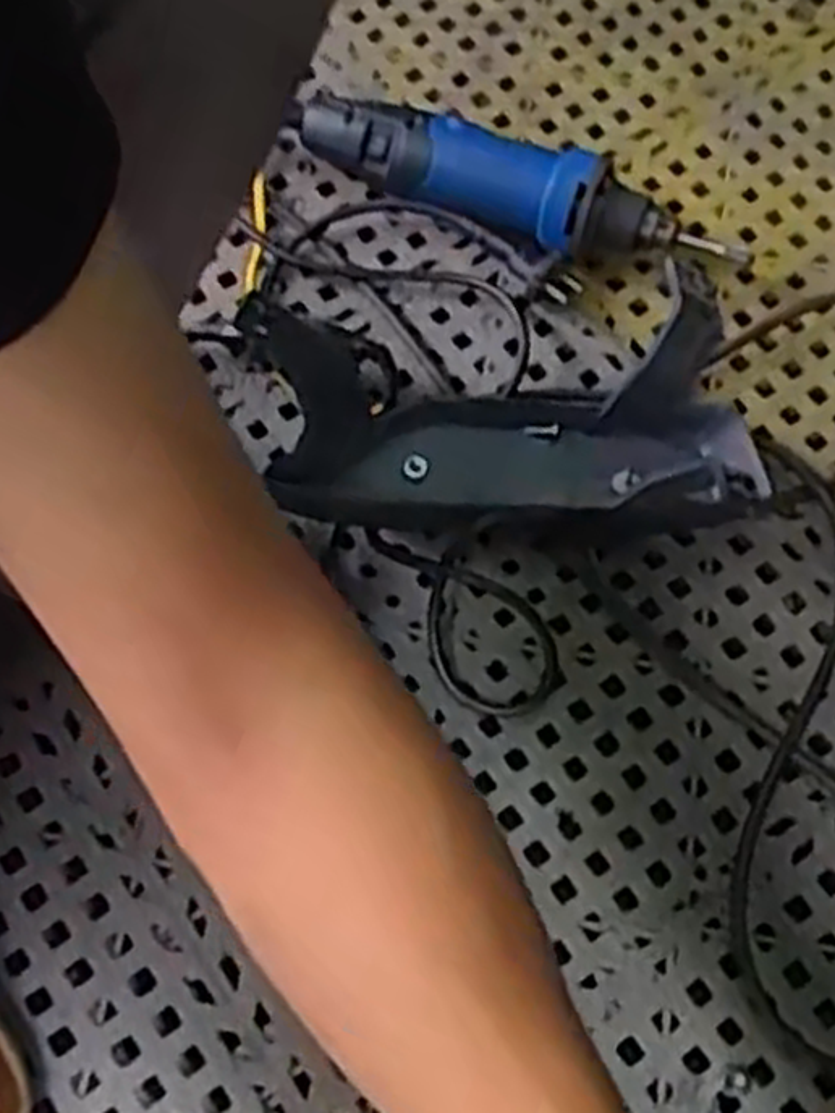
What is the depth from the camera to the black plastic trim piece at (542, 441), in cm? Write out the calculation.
Edge pixels: (266, 474), (750, 431)
True span across the view ≈ 26.7 cm
Span in pixels = √((750 - 266)² + (474 - 431)²) = 486 px
Focal length ≈ 1240 px
Depth = focal length · true span / span in pixels = 1240 · 26.7 / 486 = 68.1 cm
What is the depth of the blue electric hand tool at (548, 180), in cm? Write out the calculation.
Edge pixels: (292, 109), (749, 262)
True span across the view ≈ 29.6 cm
Span in pixels = √((749 - 292)² + (262 - 109)²) = 482 px
Depth = focal length · true span / span in pixels = 1240 · 29.6 / 482 = 76.1 cm
